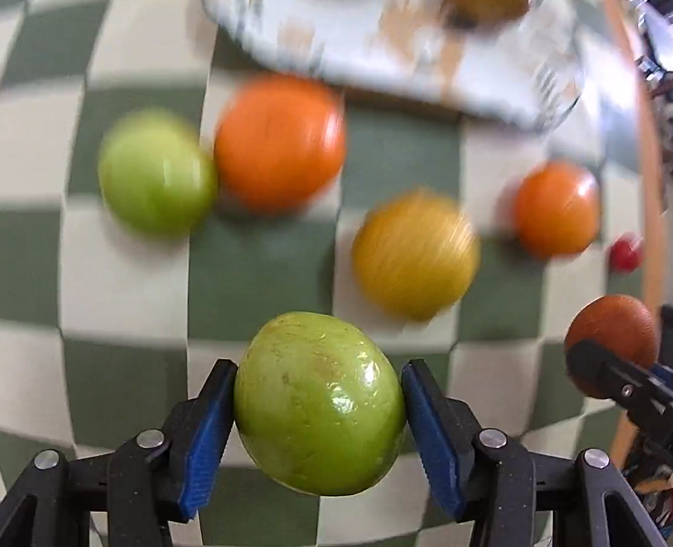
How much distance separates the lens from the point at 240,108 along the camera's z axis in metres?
0.145

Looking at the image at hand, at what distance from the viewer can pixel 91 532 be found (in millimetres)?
165

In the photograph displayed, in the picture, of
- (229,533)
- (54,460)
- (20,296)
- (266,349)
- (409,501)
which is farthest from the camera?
(409,501)

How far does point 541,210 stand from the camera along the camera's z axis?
0.647ft

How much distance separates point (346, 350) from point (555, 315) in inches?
8.41

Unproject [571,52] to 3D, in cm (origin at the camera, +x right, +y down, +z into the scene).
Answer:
(19.1, -17.4, 21.2)

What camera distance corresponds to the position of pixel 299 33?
0.578ft

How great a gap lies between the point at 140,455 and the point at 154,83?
189 millimetres

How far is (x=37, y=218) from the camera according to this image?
0.156m

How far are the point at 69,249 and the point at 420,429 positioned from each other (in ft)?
0.622

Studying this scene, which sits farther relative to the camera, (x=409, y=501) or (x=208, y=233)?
(x=409, y=501)

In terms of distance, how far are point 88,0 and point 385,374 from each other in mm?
277

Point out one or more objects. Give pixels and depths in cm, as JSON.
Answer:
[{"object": "yellow citrus", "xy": [415, 256], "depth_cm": 15.5}, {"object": "patterned tray", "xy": [376, 41], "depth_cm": 18.9}, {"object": "green apple", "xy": [319, 406], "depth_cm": 8.8}, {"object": "checkered desk", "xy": [14, 283], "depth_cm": 15.3}, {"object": "smaller orange", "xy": [557, 210], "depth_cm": 19.0}]

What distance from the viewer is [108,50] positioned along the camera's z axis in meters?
0.160

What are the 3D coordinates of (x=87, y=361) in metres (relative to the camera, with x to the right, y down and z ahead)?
(-0.137, 0.049, 0.167)

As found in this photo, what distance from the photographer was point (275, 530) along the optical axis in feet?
0.645

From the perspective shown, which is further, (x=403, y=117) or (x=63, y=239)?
(x=403, y=117)

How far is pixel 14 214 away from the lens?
15.1cm
